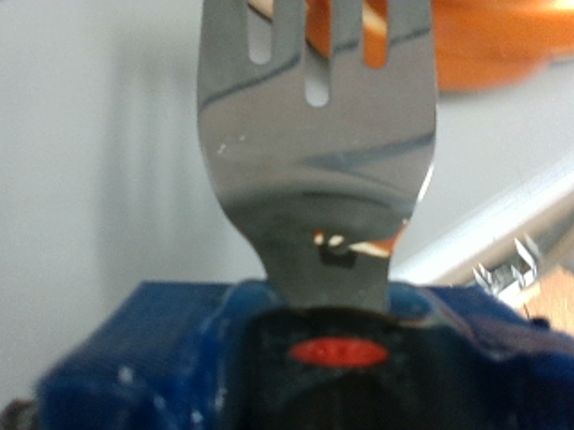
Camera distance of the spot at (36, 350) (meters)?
Around 0.163 meters
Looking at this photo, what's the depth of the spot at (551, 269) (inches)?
Around 13.2 inches
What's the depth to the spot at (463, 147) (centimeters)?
Around 21.0 centimeters
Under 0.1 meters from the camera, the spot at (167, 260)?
No
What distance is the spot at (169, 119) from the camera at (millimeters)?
Around 199 millimeters
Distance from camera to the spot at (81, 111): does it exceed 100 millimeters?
Yes
